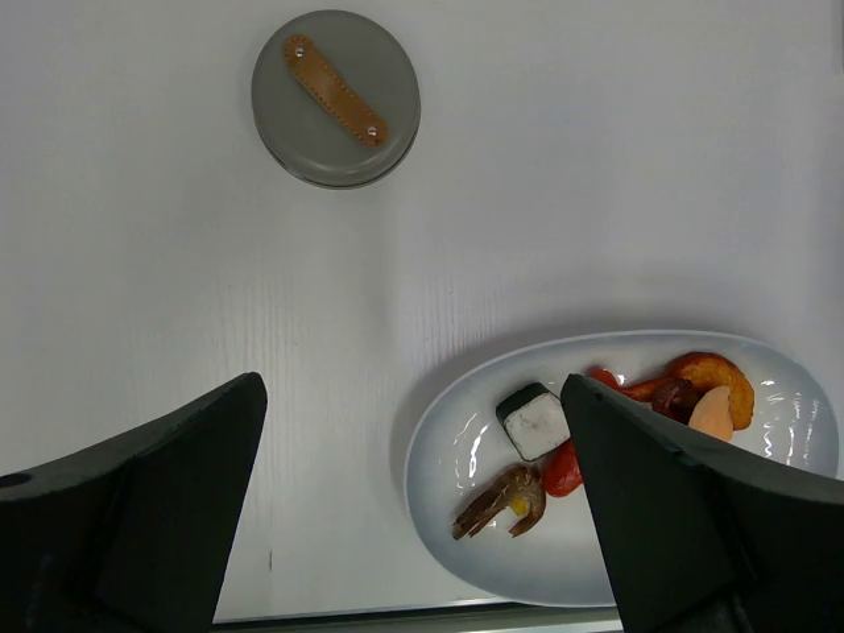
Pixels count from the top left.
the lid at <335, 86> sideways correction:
5.4 cm to the left
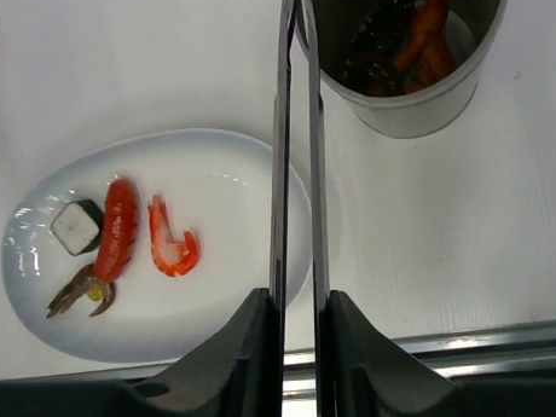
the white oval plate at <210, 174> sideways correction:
8.0 cm to the left
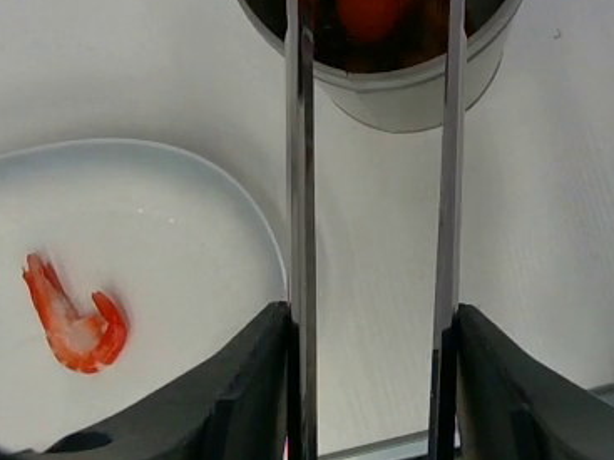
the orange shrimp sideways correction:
16.2 cm to the left
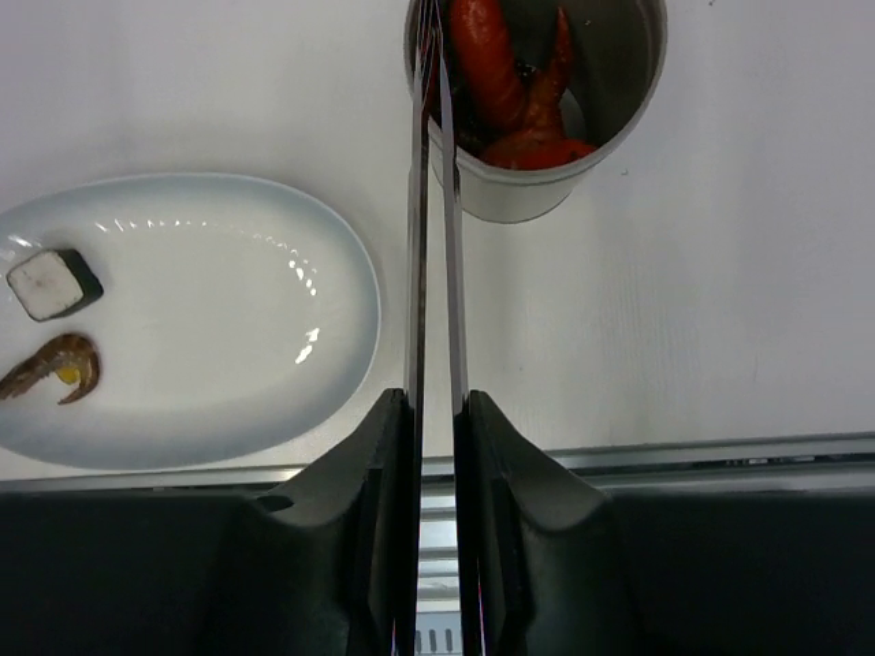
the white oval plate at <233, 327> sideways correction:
14.5 cm to the left
